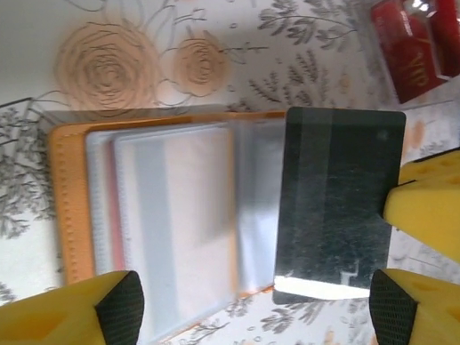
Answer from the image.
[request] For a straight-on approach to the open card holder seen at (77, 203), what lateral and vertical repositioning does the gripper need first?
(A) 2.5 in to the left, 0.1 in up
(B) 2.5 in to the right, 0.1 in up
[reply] A
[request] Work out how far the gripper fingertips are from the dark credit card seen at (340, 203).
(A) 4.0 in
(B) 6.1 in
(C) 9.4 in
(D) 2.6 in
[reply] D
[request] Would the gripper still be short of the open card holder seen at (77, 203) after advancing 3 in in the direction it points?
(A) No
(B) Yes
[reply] A
